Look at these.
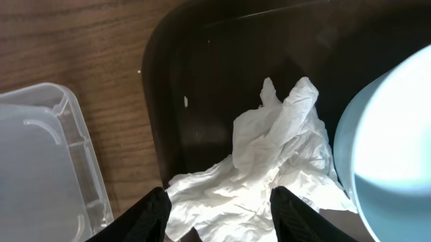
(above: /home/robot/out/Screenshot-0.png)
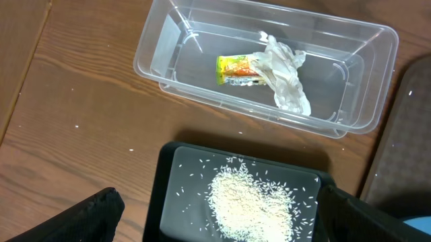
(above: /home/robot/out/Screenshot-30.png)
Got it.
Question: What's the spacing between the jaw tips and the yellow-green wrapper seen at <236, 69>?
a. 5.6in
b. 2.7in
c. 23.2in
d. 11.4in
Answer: d

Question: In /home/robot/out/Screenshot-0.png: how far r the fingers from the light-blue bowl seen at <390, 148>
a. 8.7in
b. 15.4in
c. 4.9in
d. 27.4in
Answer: c

